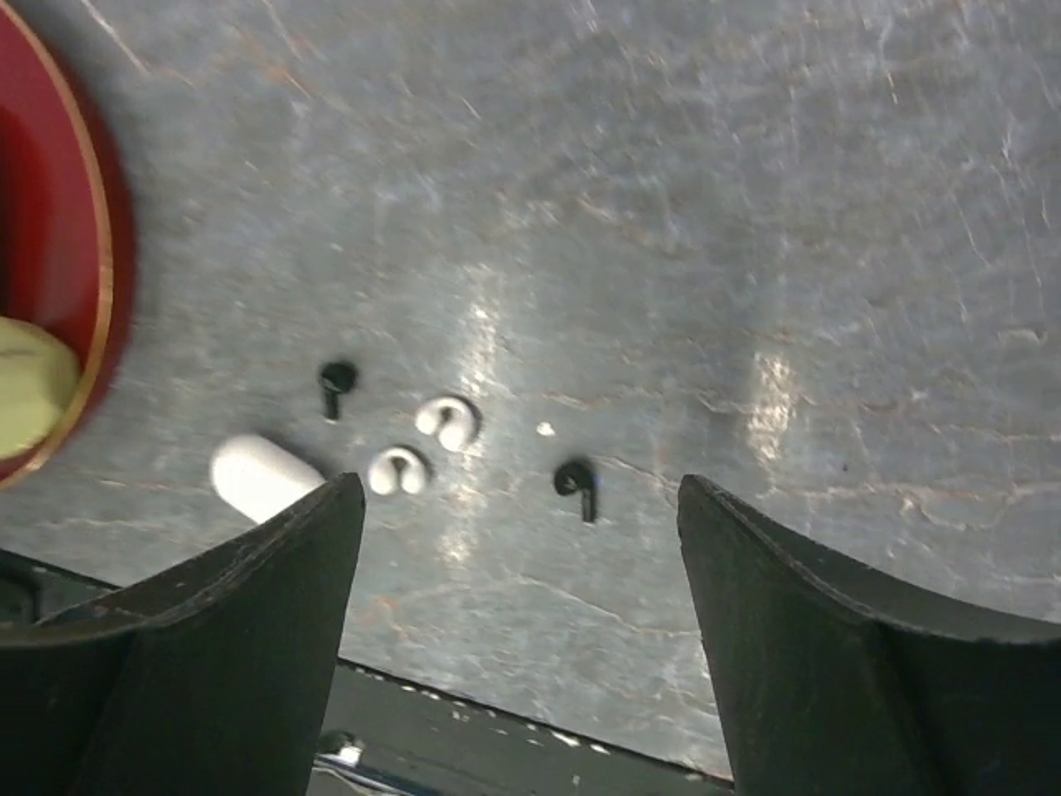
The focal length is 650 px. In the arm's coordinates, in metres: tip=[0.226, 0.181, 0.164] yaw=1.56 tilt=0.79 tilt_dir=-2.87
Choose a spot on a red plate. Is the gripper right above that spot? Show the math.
Red plate: pixel (68, 244)
Going straight down, the gripper lands at: (612, 407)
Gap right in the picture ≈ -0.302 m
Gap up in the picture ≈ 0.085 m
Picture right, in the arm's axes = (cos(yaw), sin(yaw)) = (cos(1.56), sin(1.56)) = (0.011, 1.000)
Picture up, in the arm's axes = (-sin(yaw), cos(yaw)) = (-1.000, 0.011)
Move = gap right · picture right + gap up · picture up = -0.302 · (0.011, 1.000) + 0.085 · (-1.000, 0.011) = (-0.088, -0.301) m
Goal = tip + move = (0.226, 0.181) + (-0.088, -0.301) = (0.138, -0.120) m
Length of the move = √((-0.088)² + (-0.301)²) = 0.314 m
Lined up (within 0.02 m)? 0.314 ≥ 0.02, so no
